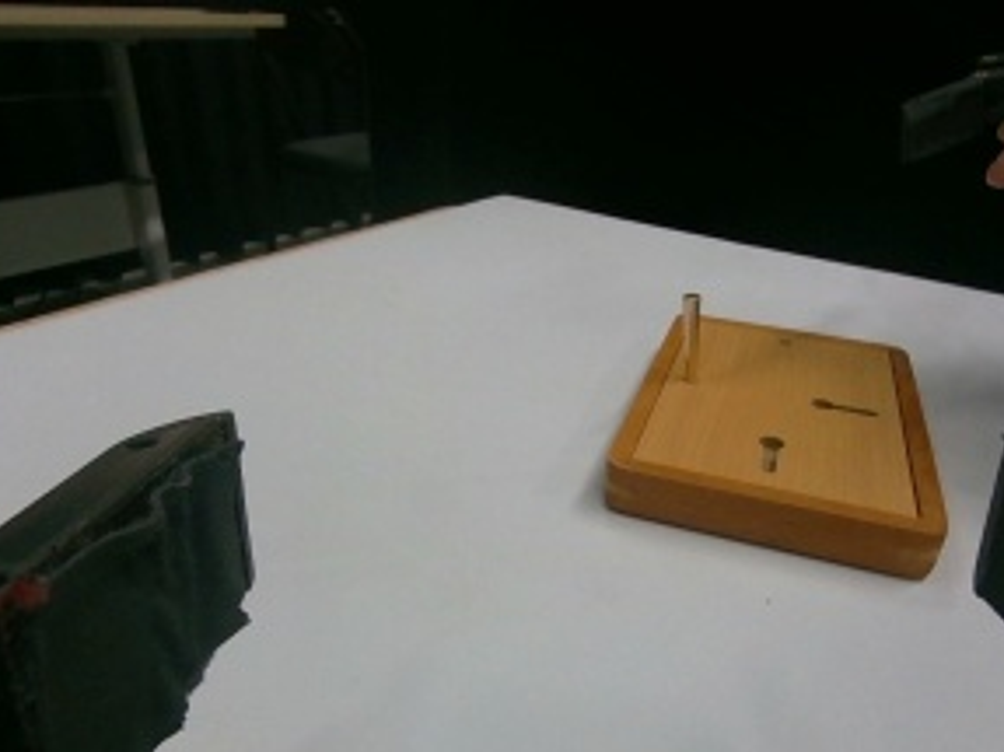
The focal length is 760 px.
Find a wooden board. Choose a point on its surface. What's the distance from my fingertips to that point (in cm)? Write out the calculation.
Where the fingertips would meet: at (611, 463), depth ≈ 11.2 cm
Wooden board: at (771, 452), depth ≈ 29.2 cm
Ahead = object depth - fingertip depth = 29.2 - 11.2 = 18.0 cm
Right of the fingertips ≈ 7.9 cm
Down from the fingertips ≈ 0.7 cm
Straight-line distance = √(ahead² + right² + down²) = √(18.0² + 7.9² + 0.7²) = 19.7 cm
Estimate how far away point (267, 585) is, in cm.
24.3
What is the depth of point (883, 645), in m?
0.231
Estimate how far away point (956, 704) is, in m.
0.211
